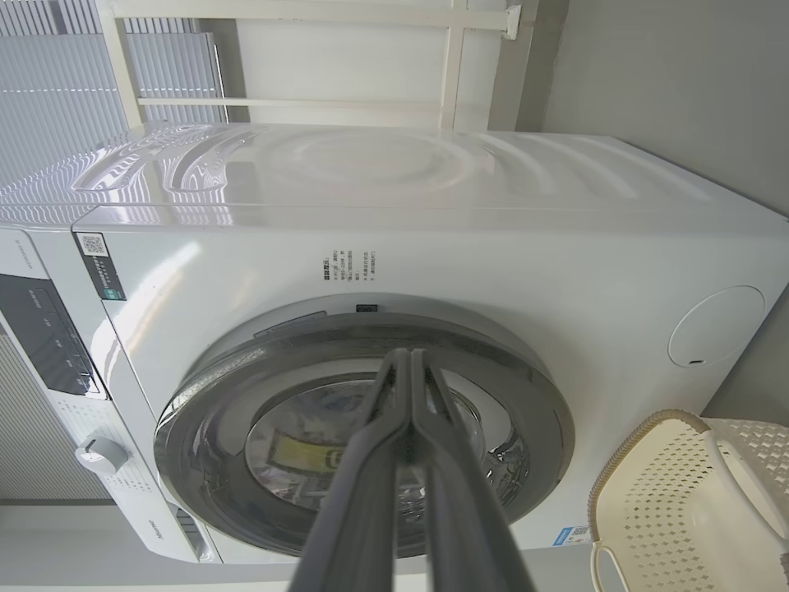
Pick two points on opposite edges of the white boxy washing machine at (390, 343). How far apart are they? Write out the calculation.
Real span ≈ 75.3 cm
Opposite edges: (16, 343), (746, 343)
Span in the image = 746 - 16 = 730 px
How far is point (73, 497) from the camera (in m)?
1.413
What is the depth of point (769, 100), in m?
0.418
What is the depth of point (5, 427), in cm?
120.3
